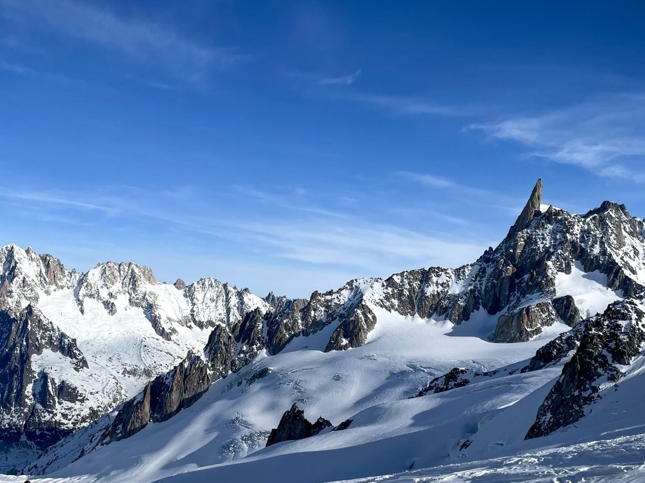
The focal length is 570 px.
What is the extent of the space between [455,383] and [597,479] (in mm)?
59406

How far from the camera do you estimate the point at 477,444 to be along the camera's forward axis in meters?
41.0

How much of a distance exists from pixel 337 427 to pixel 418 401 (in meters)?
9.14

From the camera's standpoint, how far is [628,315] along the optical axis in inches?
1639

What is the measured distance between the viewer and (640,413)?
29487 mm

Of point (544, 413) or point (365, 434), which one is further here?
point (365, 434)

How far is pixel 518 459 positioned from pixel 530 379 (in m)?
38.5

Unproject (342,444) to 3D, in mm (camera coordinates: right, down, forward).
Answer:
(1710, 18395, 50148)

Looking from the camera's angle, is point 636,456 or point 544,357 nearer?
point 636,456

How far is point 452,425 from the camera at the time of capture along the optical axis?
158 feet

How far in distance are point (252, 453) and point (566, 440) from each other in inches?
1853

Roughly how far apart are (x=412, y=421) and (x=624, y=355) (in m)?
20.7

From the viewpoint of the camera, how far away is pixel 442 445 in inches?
1787

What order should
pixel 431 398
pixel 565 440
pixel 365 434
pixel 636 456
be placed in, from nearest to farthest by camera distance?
pixel 636 456
pixel 565 440
pixel 365 434
pixel 431 398

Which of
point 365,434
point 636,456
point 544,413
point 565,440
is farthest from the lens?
point 365,434

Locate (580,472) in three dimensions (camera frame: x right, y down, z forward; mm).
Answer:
(6368, 5807, 14314)

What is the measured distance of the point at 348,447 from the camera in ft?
157

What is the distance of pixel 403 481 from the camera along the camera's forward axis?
18692 mm

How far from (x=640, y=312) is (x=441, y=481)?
30.6 metres

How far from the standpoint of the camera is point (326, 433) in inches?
2264

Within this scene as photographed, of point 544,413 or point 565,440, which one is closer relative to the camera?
point 565,440

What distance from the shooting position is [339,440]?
170ft

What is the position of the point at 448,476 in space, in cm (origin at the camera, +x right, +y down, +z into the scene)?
(404, 768, 1825)
